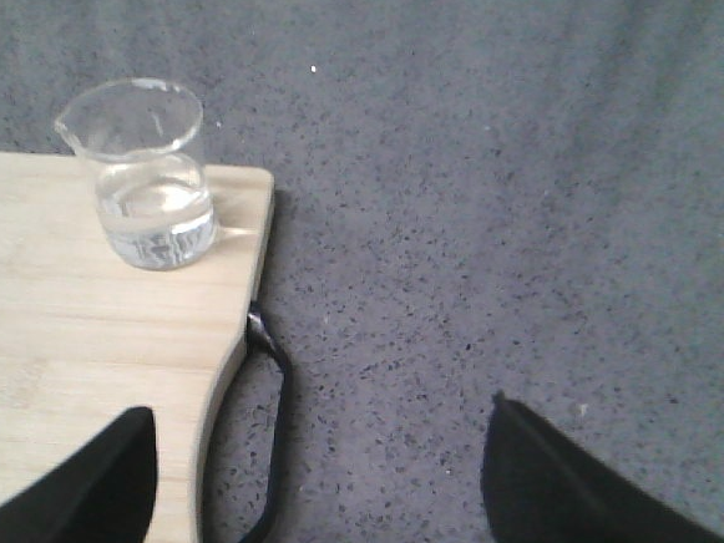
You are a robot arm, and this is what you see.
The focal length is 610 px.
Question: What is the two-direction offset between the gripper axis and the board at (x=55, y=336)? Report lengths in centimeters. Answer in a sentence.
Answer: To center the board at (x=55, y=336) on the tool axis, the gripper moves 9.9cm to the left and 2.7cm down.

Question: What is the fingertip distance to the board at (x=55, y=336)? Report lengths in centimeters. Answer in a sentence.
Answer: Measured at the fingertips, my distance to the board is 14.7cm.

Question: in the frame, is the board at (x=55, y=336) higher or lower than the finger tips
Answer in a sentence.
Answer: The board at (x=55, y=336) is higher in the frame.

